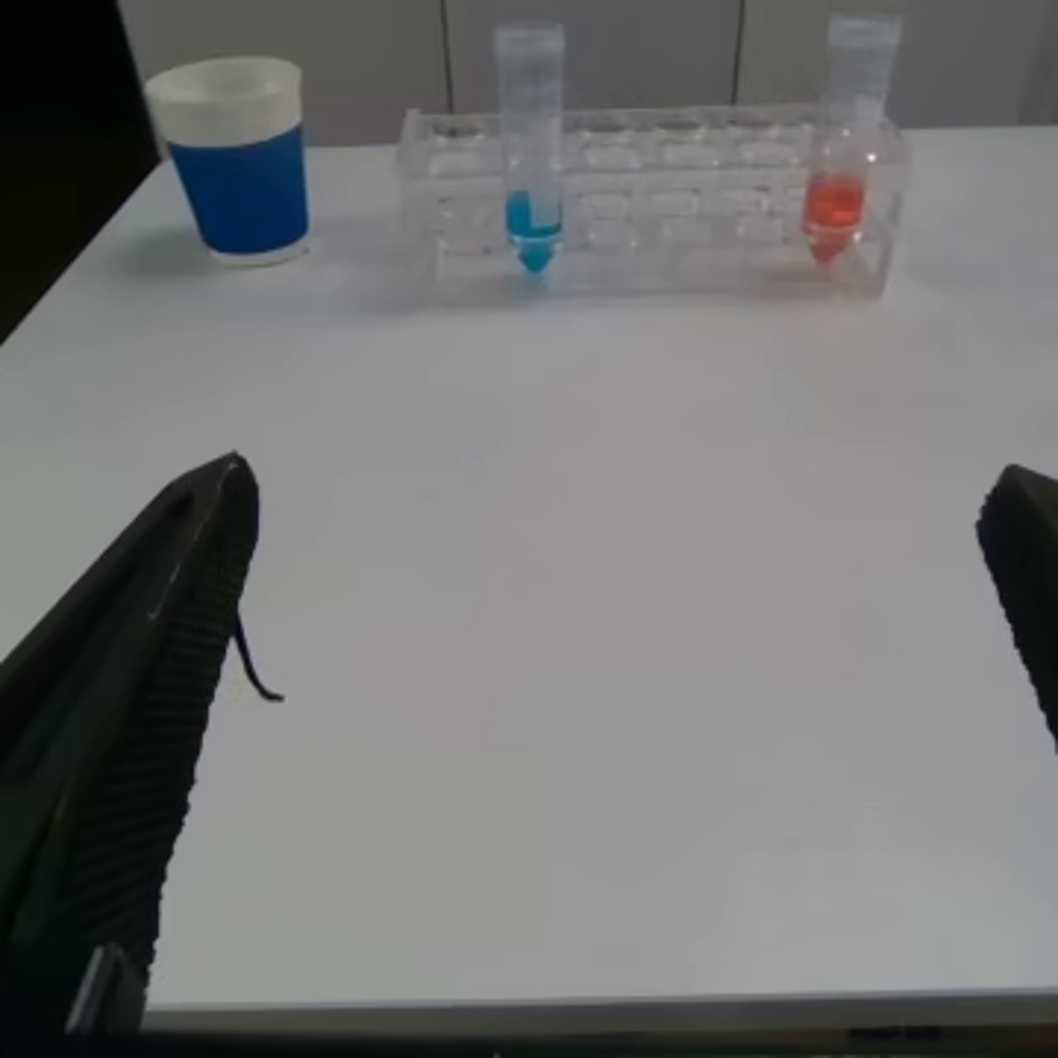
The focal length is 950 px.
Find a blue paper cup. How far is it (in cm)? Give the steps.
Position in the image: (224, 101)
Endpoints: (222, 60), (231, 263)
Size in pixels = √((231 - 222)² + (263 - 60)²) = 203 px
True size ≈ 10.7 cm
Depth = focal length · true size / size in pixels = 950 · 10.7 / 203 = 50.1 cm
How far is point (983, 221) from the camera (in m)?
0.539
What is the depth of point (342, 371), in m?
0.435
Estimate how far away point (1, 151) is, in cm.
297.1
